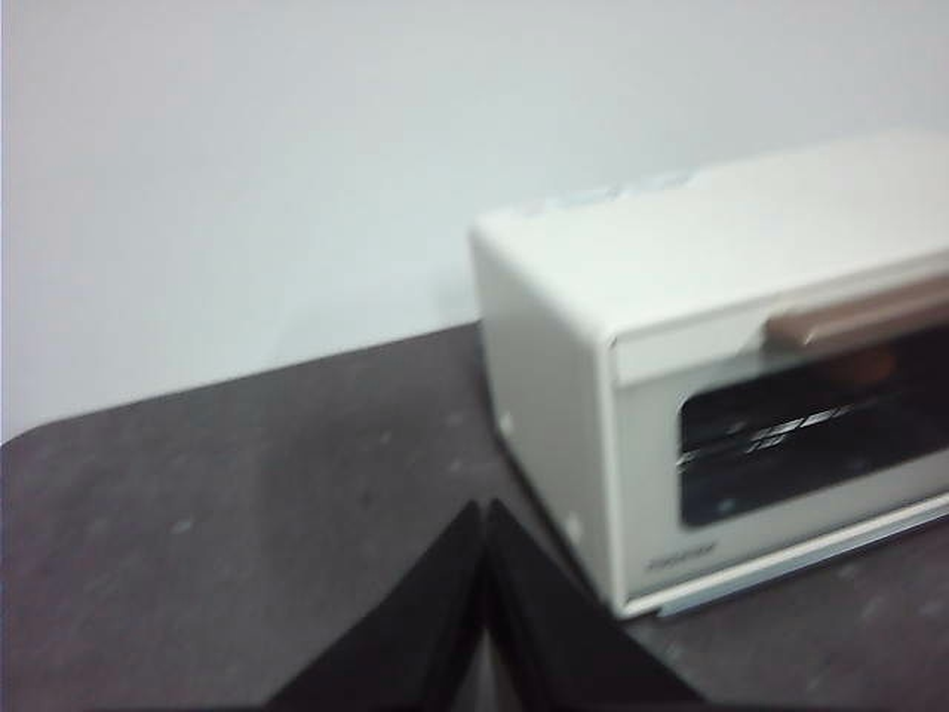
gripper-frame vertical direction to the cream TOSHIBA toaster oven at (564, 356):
Down.
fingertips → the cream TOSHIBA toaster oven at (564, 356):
0.205 meters.
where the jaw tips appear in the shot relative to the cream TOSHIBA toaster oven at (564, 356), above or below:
Below.
